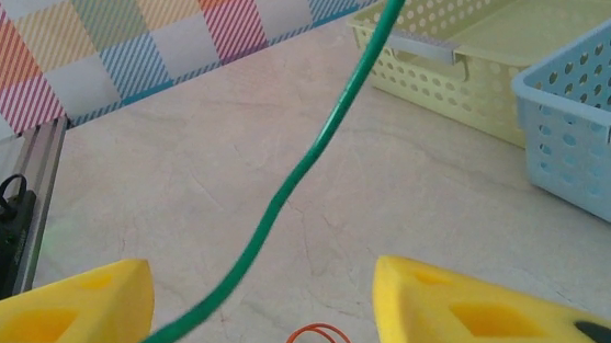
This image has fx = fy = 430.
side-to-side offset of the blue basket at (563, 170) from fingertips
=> Right by 18.8 cm
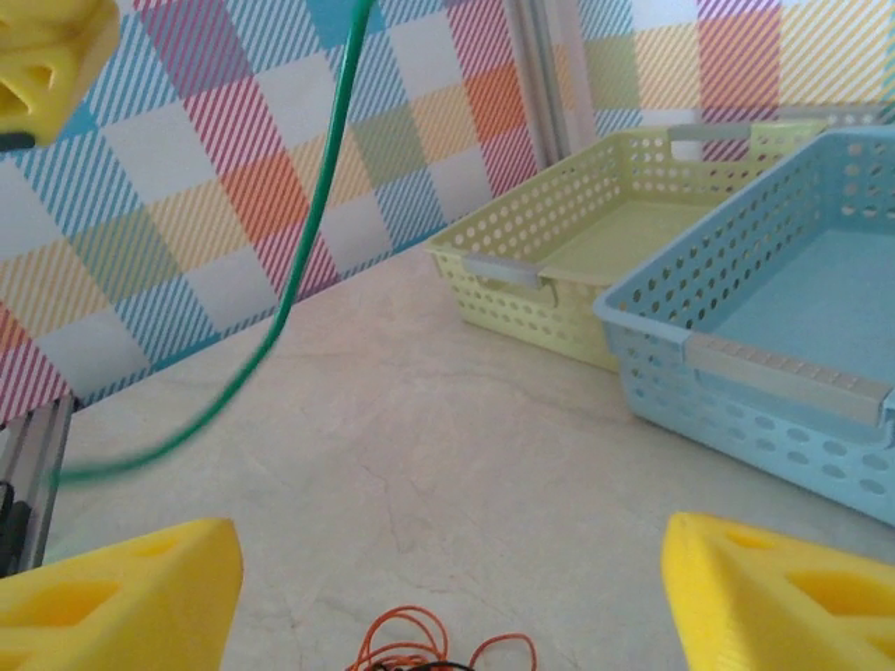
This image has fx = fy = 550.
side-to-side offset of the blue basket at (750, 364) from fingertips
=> Right by 12.9 cm
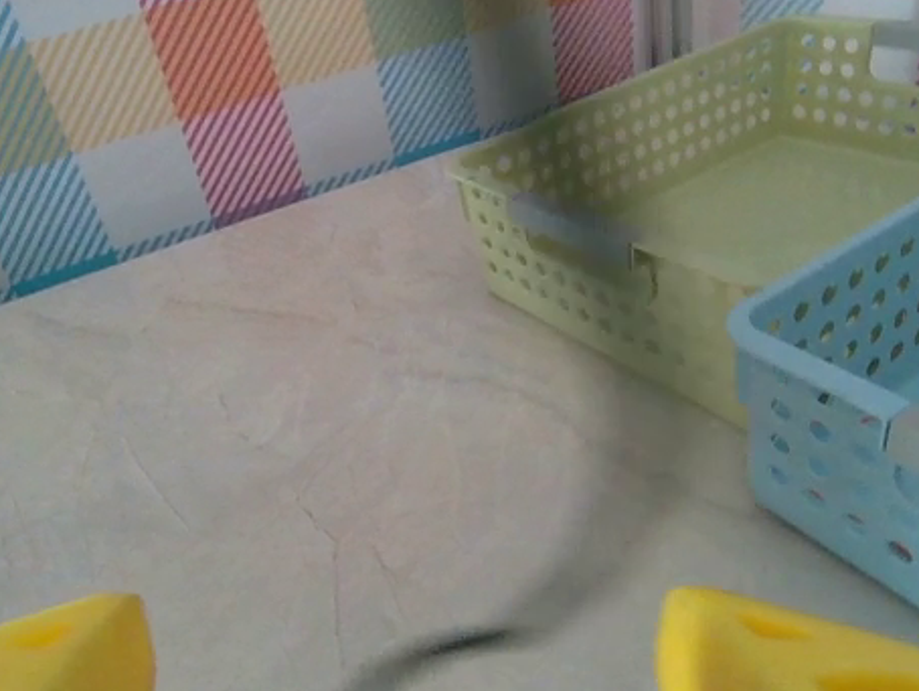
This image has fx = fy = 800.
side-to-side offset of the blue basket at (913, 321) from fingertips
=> Right by 20.8 cm
